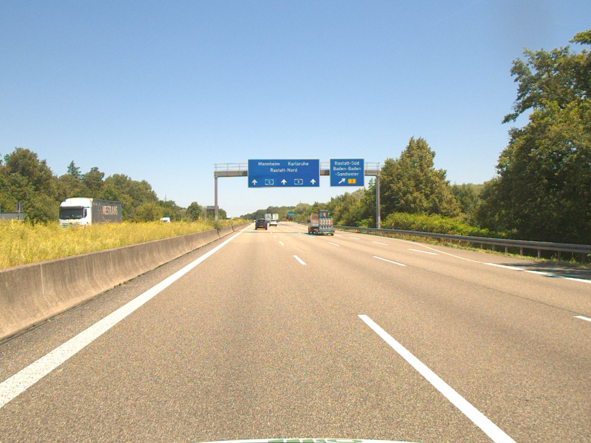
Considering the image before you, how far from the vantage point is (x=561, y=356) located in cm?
706

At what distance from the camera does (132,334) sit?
313 inches

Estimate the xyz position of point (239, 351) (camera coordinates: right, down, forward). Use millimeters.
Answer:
(-657, 1463, 7039)

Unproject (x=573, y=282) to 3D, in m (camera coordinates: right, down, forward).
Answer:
(7.56, 1.57, 16.38)

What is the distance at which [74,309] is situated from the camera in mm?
9911

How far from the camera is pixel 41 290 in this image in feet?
29.1

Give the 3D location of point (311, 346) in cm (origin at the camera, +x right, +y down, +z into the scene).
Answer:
(19, 147, 740)

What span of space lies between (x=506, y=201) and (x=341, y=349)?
112ft

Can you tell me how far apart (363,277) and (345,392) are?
11.6 m

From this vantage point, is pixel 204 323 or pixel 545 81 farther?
pixel 545 81

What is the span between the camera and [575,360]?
687 cm

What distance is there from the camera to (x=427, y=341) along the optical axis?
7.76 m

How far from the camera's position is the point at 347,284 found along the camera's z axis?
15004mm

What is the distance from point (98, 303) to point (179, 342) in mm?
3815

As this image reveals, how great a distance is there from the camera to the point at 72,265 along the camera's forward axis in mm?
10515

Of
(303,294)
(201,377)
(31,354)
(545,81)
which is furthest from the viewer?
(545,81)

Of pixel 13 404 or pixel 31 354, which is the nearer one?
pixel 13 404

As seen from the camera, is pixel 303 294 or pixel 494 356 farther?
pixel 303 294

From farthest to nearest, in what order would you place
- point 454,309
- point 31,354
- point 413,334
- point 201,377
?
point 454,309 → point 413,334 → point 31,354 → point 201,377

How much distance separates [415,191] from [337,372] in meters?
75.6

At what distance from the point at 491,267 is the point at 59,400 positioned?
18295 millimetres

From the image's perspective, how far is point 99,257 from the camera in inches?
486

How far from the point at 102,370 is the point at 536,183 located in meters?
39.1
